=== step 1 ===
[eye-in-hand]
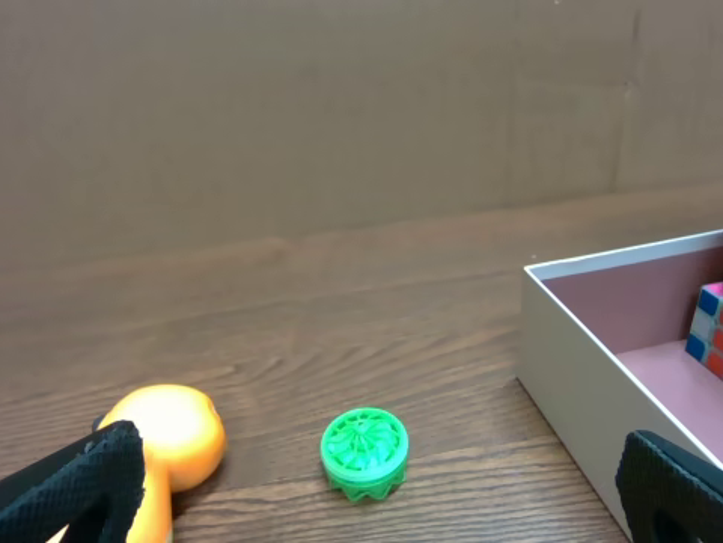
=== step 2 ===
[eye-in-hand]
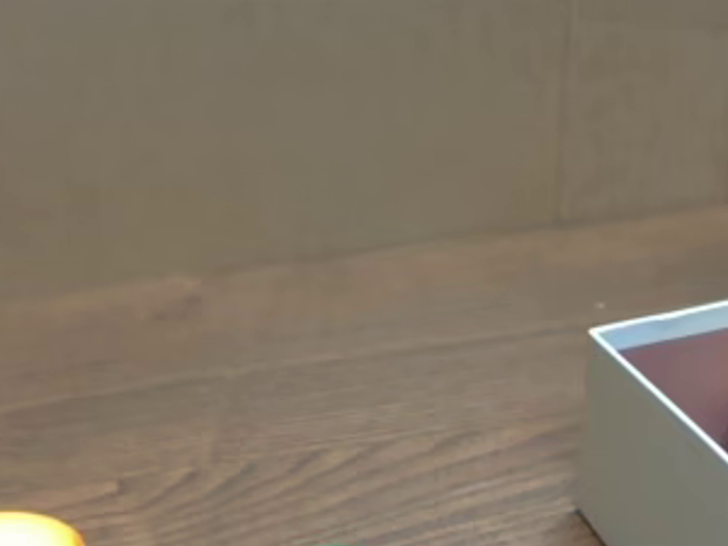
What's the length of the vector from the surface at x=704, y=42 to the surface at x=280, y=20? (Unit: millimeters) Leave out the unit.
309
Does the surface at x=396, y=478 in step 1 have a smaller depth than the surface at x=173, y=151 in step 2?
Yep.
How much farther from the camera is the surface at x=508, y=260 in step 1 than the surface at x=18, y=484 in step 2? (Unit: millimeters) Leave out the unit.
112
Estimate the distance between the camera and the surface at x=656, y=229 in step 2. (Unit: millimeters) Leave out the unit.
609
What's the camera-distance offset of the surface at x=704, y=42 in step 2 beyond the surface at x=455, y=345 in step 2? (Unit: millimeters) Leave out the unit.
111
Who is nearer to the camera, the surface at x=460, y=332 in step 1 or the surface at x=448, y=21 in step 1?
surface at x=460, y=332 in step 1
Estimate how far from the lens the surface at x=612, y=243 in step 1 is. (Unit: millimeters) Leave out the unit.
503
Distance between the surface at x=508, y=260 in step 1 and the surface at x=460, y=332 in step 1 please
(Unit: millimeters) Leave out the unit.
135
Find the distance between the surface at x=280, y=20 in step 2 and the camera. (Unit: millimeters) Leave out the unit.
535
